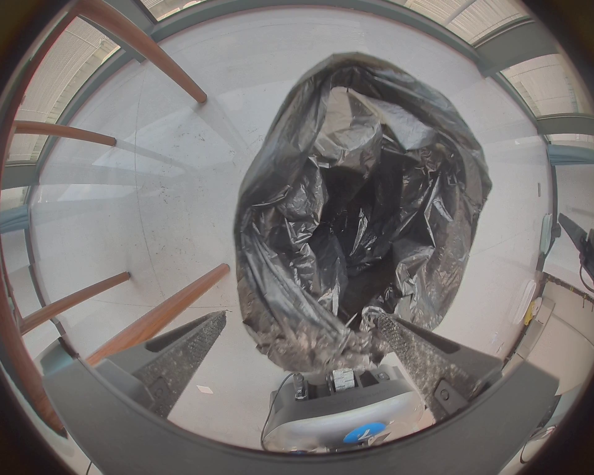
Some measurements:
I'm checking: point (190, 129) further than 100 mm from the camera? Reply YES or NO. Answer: YES
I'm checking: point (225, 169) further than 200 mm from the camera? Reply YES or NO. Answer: YES
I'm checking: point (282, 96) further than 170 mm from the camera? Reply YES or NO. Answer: YES
